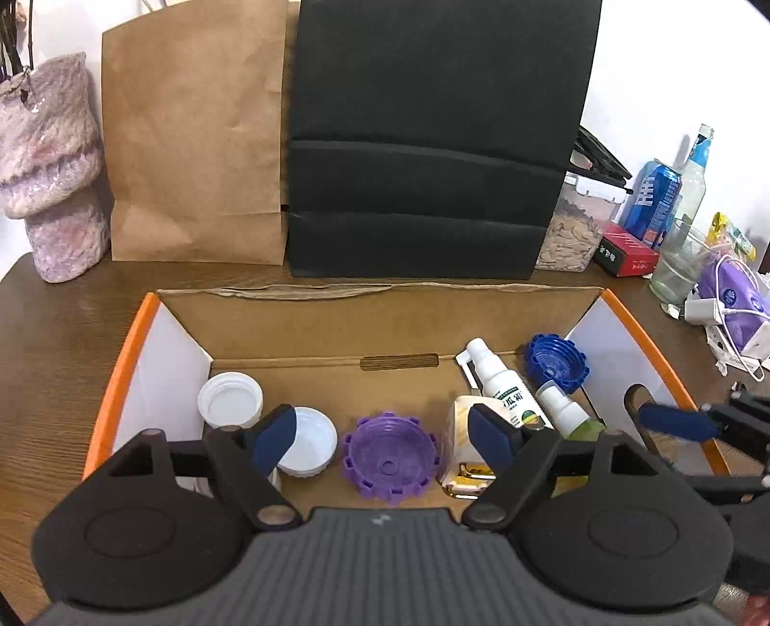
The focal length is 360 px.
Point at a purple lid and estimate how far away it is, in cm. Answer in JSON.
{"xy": [391, 459], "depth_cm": 18.5}
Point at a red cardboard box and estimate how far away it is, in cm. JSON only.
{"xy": [621, 253], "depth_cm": 38.8}
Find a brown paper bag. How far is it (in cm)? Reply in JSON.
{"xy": [191, 74], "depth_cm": 22.4}
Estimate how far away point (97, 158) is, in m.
0.255
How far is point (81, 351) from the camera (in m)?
0.221
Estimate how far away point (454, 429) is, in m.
0.180
